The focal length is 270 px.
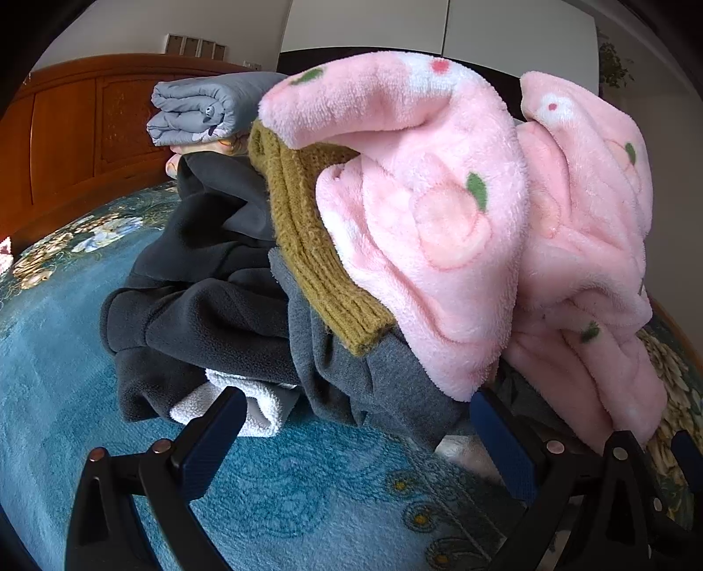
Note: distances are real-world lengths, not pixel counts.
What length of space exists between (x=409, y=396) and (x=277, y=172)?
0.499 feet

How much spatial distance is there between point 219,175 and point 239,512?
247mm

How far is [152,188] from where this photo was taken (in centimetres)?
69.8

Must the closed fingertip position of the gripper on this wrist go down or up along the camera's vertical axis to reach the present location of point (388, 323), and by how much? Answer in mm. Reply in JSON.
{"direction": "up", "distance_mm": 28}

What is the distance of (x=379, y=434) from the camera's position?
0.16m

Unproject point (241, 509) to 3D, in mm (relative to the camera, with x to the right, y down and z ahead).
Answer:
(-61, 108, 107)

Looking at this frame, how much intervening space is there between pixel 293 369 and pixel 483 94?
16.5 centimetres

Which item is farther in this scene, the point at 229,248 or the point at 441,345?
the point at 229,248

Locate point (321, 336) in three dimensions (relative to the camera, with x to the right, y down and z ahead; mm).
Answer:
(-16, 13, 132)

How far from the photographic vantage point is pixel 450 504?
121mm

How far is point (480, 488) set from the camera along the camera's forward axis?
12.9cm

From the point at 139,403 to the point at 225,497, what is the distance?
7.4 cm

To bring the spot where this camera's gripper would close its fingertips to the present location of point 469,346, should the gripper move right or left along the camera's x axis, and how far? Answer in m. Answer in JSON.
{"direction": "right", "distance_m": 0.045}

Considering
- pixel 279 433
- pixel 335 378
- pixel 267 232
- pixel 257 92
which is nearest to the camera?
pixel 335 378

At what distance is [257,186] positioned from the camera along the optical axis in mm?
190

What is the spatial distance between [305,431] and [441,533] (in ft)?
0.35

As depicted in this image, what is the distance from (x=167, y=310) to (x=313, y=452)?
0.13 metres

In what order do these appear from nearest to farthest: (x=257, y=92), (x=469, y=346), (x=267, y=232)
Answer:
(x=469, y=346) < (x=267, y=232) < (x=257, y=92)

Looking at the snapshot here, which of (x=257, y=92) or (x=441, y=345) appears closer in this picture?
(x=441, y=345)

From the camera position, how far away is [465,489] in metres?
0.13

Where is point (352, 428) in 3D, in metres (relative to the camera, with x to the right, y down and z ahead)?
(-0.001, 0.077, 0.163)

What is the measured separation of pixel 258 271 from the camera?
0.20 meters

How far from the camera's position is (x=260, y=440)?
0.15 metres

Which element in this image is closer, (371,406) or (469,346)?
(469,346)

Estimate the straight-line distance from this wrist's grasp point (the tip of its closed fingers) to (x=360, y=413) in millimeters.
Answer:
21

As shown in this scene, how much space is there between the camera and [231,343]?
0.14 meters

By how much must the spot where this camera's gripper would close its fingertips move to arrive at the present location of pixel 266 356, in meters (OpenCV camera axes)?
(-0.050, -0.008, 0.015)
